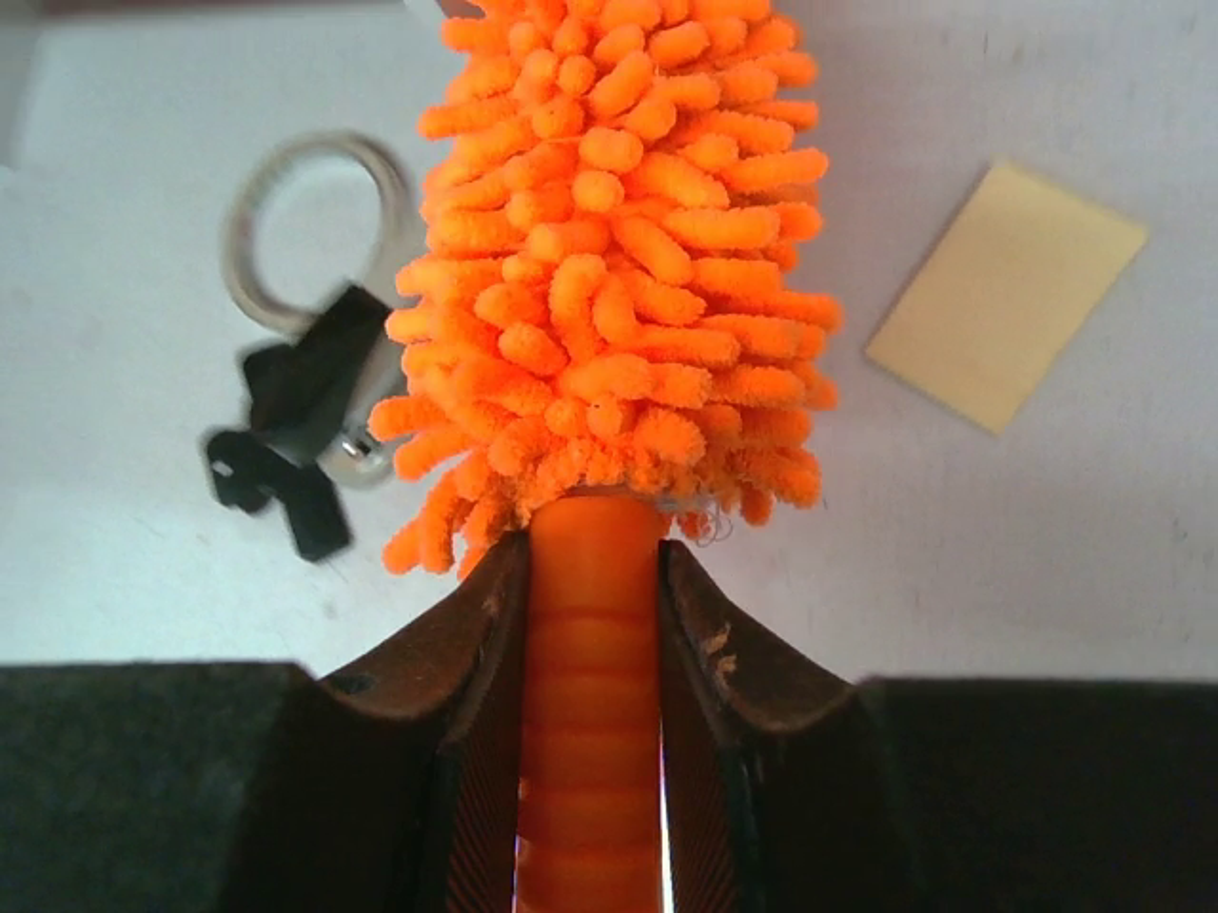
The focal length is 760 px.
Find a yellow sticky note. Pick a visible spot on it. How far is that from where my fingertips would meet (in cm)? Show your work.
Where the fingertips would meet: at (599, 552), depth ~ 14.9 cm
Yellow sticky note: at (1030, 255), depth ~ 24.3 cm
Ahead = object depth - fingertip depth = 24.3 - 14.9 = 9.4 cm
Right of the fingertips ~ 13.9 cm
Down from the fingertips ~ -8.5 cm
Total distance = sqrt(ahead**2 + right**2 + down**2) = sqrt(9.4**2 + 13.9**2 + (-8.5)**2) = 18.8 cm
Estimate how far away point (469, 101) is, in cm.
16.0
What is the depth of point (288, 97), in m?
0.358
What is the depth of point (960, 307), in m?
0.249
